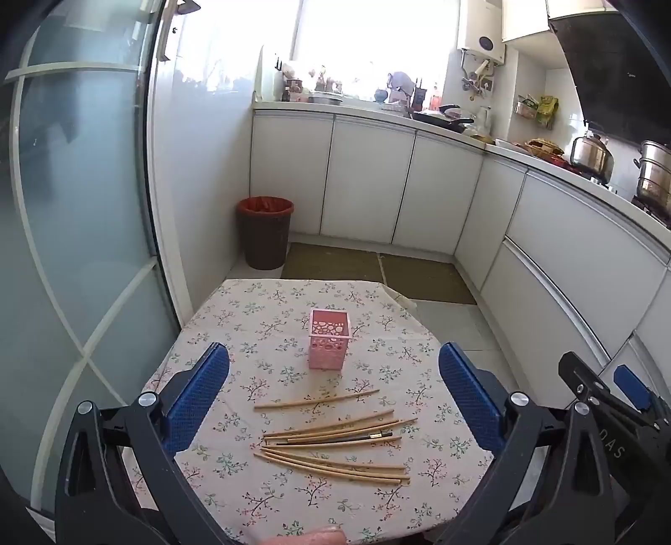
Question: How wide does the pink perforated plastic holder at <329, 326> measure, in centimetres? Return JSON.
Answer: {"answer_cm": 7.1}

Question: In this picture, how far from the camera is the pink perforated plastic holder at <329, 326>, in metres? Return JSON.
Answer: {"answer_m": 0.510}

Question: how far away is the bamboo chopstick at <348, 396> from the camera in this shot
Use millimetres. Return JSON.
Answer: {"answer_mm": 448}

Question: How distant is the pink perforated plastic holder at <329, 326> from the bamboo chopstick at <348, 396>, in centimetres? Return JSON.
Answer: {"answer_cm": 14.5}

